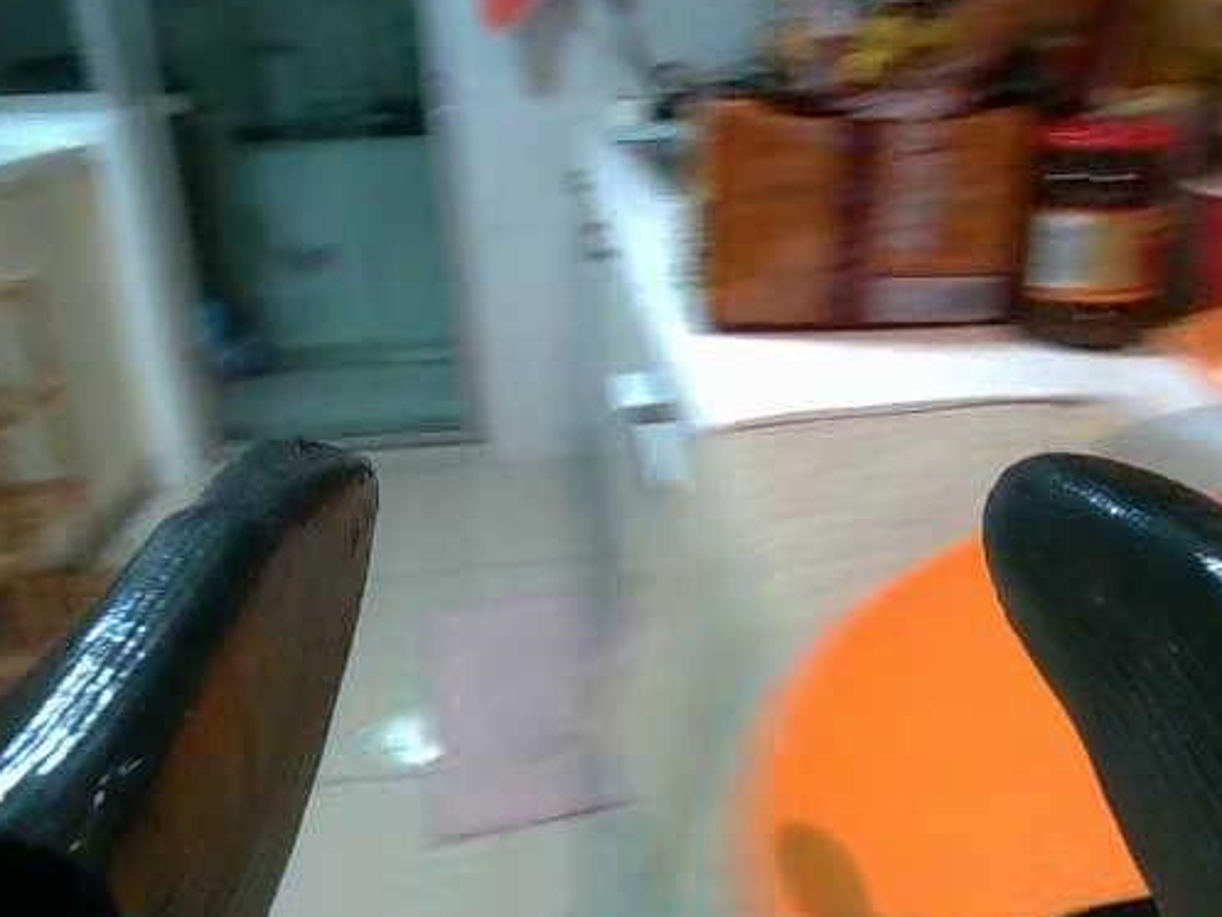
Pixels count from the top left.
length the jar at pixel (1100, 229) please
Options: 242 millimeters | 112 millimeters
112 millimeters

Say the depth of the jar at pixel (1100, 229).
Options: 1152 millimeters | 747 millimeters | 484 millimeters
484 millimeters

